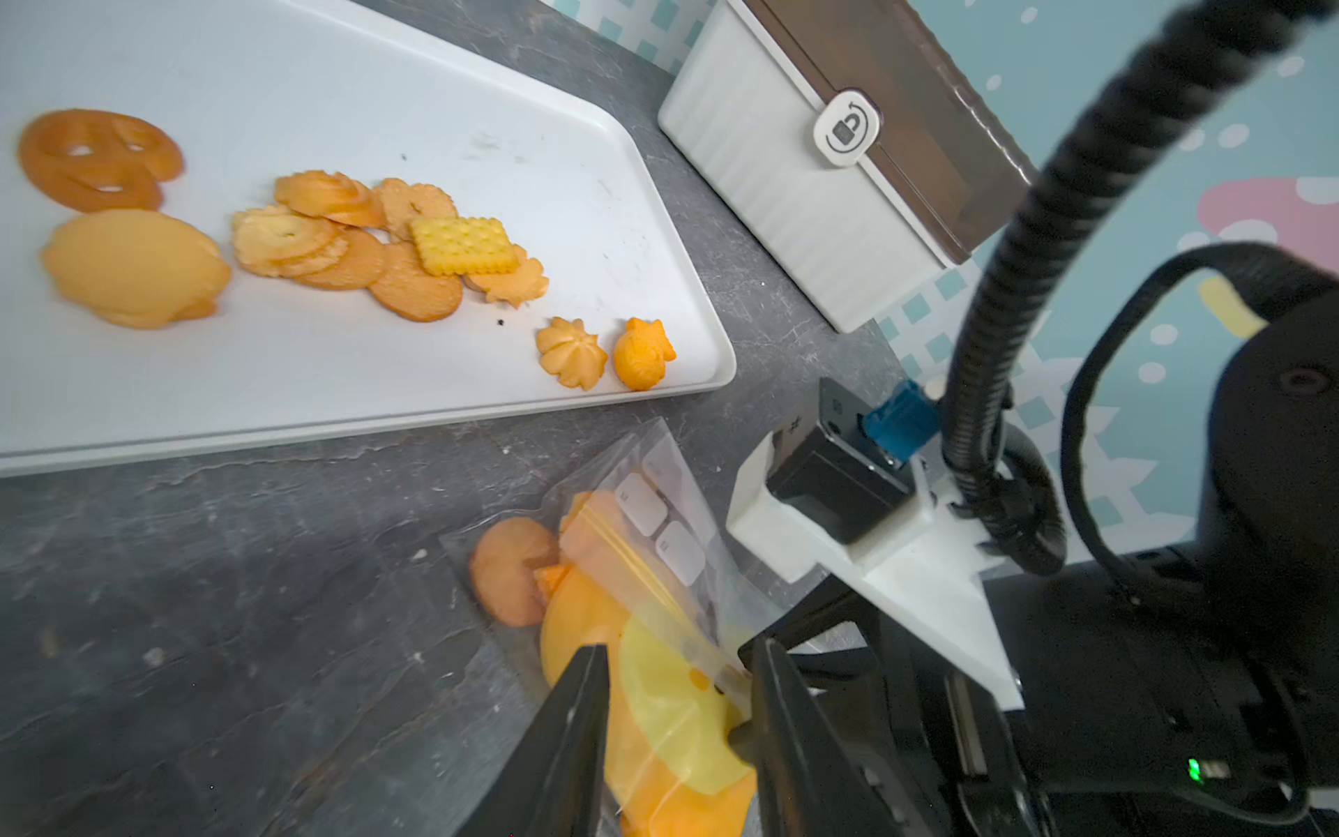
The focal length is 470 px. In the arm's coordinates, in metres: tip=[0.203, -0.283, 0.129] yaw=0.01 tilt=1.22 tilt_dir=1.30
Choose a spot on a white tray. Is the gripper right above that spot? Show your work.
White tray: at (276, 85)
Going straight down, the gripper lands at: (481, 725)
Gap right in the picture: about -0.170 m
Gap up in the picture: about 0.250 m
Picture right, in the arm's axes = (cos(yaw), sin(yaw)) = (cos(0.01), sin(0.01)) = (1.000, 0.010)
Picture up, in the arm's axes = (-sin(yaw), cos(yaw)) = (-0.010, 1.000)
Move = gap right * picture right + gap up * picture up = -0.170 * (1.000, 0.010) + 0.250 * (-0.010, 1.000) = (-0.173, 0.248) m
New position = tip + move = (0.203, -0.283) + (-0.173, 0.248) = (0.030, -0.035) m
Distance to move = sqrt((-0.173)^2 + 0.248^2) = 0.302 m
Lined up (within 0.02 m)? 0.302 >= 0.02, so no
